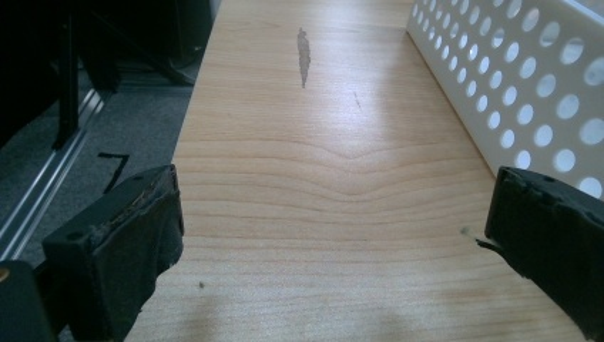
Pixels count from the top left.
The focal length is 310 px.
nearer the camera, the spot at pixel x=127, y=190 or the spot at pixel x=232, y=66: The spot at pixel x=127, y=190.
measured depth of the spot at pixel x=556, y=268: 7 centimeters.
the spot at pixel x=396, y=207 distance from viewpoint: 15 centimeters.
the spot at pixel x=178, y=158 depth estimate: 16 centimeters.
